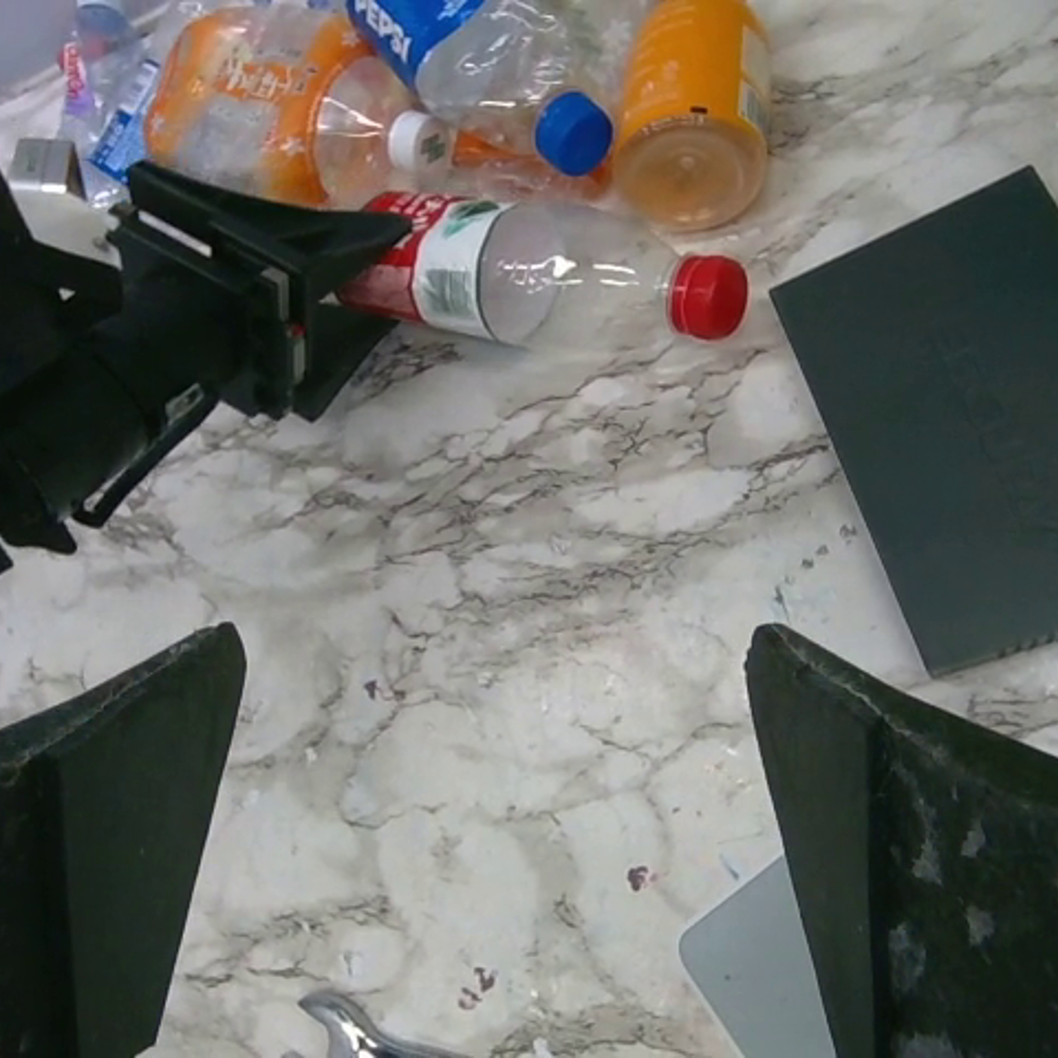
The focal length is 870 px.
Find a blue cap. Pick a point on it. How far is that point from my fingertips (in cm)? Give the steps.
Where the fingertips would meet: pixel (490, 648), depth ≈ 14.9 cm
Blue cap: pixel (574, 133), depth ≈ 35.7 cm
Ahead = object depth − fingertip depth = 35.7 − 14.9 = 20.8 cm
Right of the fingertips ≈ 2.6 cm
Down from the fingertips ≈ -18.6 cm
Straight-line distance = √(ahead² + right² + down²) = √(20.8² + 2.6² + (-18.6)²) = 28.0 cm
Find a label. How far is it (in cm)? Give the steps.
Position in the image: (422, 281)
Opposite edges: (413, 321), (439, 196)
Size in pixels = √((439 − 413)² + (321 − 196)²) = 128 px
Actual size ≈ 5.7 cm
Distance = focal length × actual size ÷ size in pixels = 870 × 5.7 ÷ 128 = 38.7 cm
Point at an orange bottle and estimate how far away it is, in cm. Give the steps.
Position in the image: (691, 142)
Opposite edges: (622, 111), (767, 118)
Size in pixels = √((767 − 622)² + (118 − 111)²) = 145 px
Actual size ≈ 5.8 cm
Distance = focal length × actual size ÷ size in pixels = 870 × 5.8 ÷ 145 = 34.8 cm
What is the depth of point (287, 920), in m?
0.400
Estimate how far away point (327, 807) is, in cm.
40.5
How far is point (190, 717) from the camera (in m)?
0.127
